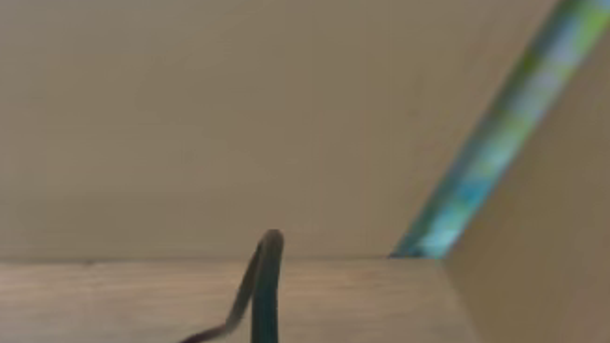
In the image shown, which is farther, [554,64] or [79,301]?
[554,64]

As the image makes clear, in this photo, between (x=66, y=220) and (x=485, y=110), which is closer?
(x=66, y=220)

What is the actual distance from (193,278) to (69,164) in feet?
0.606

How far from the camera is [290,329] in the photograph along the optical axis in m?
0.624

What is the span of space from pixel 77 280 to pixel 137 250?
0.066 meters

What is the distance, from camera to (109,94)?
0.495m

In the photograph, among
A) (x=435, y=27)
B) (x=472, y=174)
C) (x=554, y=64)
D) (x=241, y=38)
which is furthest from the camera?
(x=472, y=174)

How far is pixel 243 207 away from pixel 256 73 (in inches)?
6.25

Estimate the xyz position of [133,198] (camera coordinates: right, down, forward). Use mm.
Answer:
(-164, 26, 572)

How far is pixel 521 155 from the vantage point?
674mm

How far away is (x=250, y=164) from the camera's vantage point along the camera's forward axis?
590mm

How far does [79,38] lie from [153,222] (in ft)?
0.688

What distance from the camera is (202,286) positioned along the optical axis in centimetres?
63.3

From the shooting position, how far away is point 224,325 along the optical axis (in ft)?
1.972

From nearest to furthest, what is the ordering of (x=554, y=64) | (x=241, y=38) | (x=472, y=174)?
(x=241, y=38) → (x=554, y=64) → (x=472, y=174)

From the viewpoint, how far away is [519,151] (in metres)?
0.677

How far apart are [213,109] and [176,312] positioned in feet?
0.690

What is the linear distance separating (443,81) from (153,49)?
27.6 cm

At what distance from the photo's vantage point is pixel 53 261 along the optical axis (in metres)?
0.592

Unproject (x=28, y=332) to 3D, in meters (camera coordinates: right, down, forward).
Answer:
(-0.251, 0.146, 0.531)

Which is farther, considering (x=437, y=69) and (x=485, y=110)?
(x=485, y=110)

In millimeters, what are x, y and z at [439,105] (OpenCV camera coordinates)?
(133, -65, 612)

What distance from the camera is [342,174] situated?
636 mm
